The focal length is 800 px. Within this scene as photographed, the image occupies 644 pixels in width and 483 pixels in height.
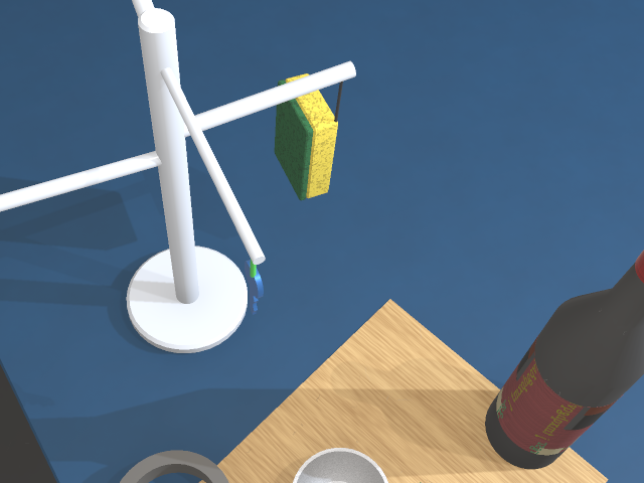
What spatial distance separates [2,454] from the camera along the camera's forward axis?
1357 millimetres

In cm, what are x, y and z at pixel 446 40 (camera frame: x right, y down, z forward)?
(15.9, -25.7, 101.3)

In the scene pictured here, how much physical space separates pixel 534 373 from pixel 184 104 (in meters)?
0.331

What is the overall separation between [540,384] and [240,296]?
0.991ft

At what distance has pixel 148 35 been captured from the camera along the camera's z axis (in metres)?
0.482

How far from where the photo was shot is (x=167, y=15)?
48.6 centimetres

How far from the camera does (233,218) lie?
0.448 meters

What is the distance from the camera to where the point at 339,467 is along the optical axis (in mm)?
687

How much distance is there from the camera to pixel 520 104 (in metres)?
0.963

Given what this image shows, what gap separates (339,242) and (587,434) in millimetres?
306

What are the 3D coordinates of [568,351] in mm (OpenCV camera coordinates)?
(175, 78, 559)

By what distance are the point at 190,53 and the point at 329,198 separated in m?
0.263

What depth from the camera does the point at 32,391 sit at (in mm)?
716

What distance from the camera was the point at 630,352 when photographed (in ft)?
1.769

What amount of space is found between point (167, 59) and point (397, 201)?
0.413 meters

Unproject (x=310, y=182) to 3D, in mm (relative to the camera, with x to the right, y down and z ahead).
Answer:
(-10, -51, 697)

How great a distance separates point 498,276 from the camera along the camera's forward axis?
0.824 metres

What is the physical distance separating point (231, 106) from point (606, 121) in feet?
1.852
